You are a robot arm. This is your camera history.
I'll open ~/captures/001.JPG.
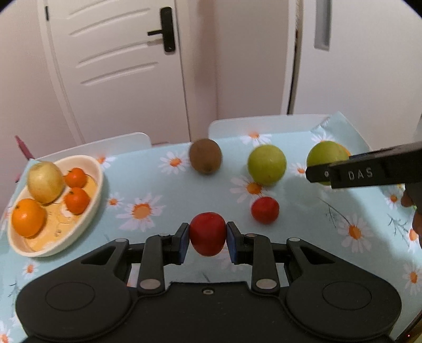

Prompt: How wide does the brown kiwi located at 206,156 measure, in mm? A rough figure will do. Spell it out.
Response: forty-eight millimetres

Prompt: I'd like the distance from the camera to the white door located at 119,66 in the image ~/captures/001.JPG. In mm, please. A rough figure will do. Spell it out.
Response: eight hundred ninety-six millimetres

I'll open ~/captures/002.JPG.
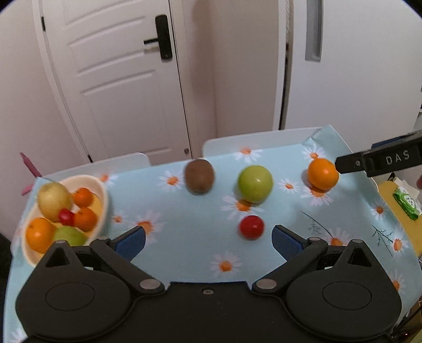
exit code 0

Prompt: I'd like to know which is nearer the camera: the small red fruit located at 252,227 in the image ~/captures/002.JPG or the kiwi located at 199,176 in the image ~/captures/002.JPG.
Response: the small red fruit

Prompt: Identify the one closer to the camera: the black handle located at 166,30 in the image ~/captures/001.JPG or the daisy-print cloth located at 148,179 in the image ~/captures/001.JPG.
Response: the daisy-print cloth

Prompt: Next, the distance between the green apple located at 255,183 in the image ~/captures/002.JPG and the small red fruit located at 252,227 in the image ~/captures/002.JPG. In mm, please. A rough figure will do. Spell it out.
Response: sixty-three millimetres

